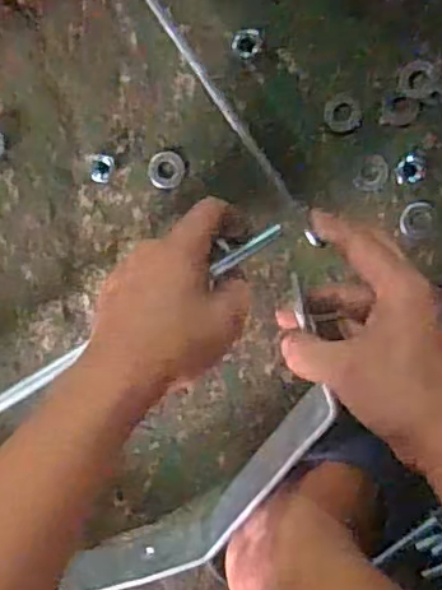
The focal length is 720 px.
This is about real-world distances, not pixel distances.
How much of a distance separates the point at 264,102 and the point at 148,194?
0.103 meters

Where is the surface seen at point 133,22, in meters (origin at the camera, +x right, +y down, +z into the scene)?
(-0.060, -0.186, 0.478)

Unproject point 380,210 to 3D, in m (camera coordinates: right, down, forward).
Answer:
(0.110, -0.060, 0.514)

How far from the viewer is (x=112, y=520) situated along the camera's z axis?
57.2 cm

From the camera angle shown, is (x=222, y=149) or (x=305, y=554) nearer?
(x=305, y=554)

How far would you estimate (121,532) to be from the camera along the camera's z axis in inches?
22.65

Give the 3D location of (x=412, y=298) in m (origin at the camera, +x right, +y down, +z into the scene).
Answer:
(0.104, 0.002, 0.410)

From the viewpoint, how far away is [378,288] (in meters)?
0.417

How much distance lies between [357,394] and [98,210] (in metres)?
0.227

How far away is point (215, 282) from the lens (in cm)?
46.6

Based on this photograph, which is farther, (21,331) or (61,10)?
(21,331)

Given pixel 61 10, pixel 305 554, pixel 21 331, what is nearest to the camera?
pixel 305 554

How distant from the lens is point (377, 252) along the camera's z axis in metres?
0.423

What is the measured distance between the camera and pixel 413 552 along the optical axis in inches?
22.85

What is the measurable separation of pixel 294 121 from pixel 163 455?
27.0 centimetres

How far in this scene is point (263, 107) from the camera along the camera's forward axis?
498mm

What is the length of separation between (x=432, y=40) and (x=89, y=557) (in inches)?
18.19

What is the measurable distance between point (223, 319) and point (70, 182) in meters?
0.172

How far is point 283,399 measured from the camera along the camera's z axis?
54.2cm

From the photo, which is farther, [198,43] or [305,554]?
[198,43]

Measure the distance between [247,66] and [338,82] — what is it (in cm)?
6.3

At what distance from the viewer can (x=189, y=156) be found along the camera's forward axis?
502 millimetres

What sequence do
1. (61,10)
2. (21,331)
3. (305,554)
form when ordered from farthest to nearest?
(21,331)
(61,10)
(305,554)
